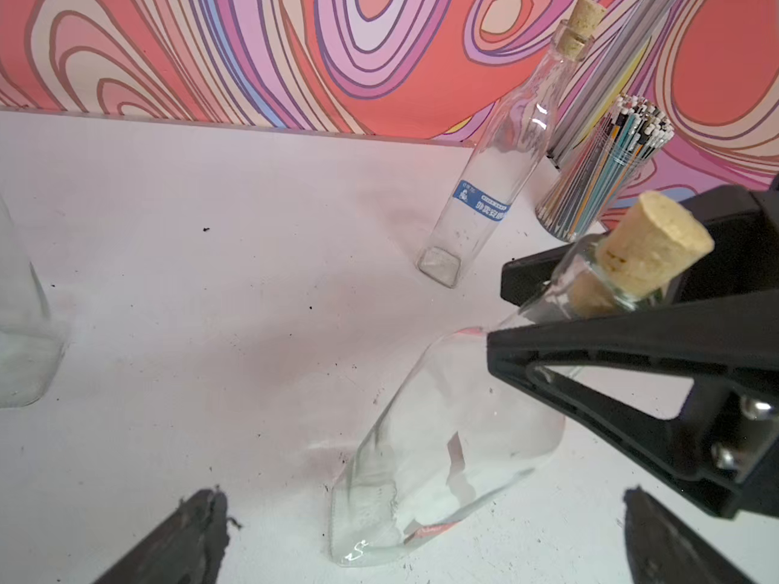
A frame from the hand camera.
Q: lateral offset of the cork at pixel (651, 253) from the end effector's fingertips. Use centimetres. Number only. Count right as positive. 6
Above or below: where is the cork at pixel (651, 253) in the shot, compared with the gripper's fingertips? Above
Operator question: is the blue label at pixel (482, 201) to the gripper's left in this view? No
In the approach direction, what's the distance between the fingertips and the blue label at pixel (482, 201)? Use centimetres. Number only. 31
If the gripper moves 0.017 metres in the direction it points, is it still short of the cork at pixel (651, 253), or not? Yes
